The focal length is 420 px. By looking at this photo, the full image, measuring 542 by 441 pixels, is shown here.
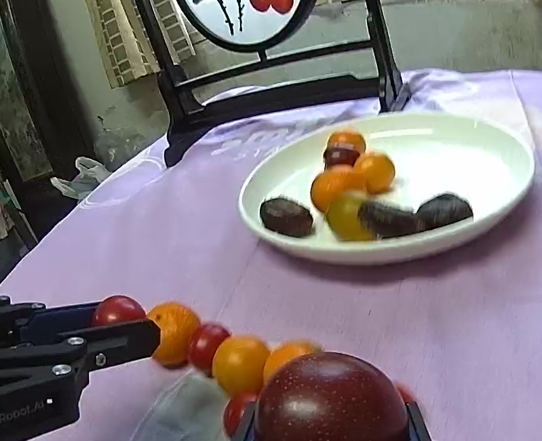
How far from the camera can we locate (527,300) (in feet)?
0.697

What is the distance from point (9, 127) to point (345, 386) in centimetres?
197.7

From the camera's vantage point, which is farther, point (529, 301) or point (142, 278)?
point (142, 278)

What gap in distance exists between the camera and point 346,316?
10.01 inches

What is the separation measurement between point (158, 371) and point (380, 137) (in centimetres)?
32.2

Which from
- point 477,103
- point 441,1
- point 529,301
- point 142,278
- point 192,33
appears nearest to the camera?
point 529,301

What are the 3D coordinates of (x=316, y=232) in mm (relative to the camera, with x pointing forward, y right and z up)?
(332, 36, -9)

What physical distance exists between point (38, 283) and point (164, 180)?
218 mm

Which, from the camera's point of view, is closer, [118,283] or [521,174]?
[521,174]

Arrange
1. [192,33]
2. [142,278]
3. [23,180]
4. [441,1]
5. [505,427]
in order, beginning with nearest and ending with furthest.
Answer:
[505,427], [142,278], [441,1], [192,33], [23,180]

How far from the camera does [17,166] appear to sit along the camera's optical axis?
1.710 metres

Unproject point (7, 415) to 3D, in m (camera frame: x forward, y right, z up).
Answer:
(0.095, -0.080, -0.051)

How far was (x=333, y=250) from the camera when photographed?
258 millimetres

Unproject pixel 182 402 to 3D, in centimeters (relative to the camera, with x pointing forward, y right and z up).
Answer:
(23.9, -5.8, -11.0)

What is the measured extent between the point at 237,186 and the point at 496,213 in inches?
11.59

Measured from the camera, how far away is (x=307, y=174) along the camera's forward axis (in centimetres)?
42.3

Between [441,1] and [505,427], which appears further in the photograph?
[441,1]

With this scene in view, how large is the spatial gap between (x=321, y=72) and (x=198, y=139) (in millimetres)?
634

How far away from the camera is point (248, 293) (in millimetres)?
306

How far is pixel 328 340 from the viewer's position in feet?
0.793

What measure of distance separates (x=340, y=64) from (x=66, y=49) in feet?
3.704

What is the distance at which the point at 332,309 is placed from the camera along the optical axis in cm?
26.4

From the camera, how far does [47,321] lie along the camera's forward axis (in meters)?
0.178
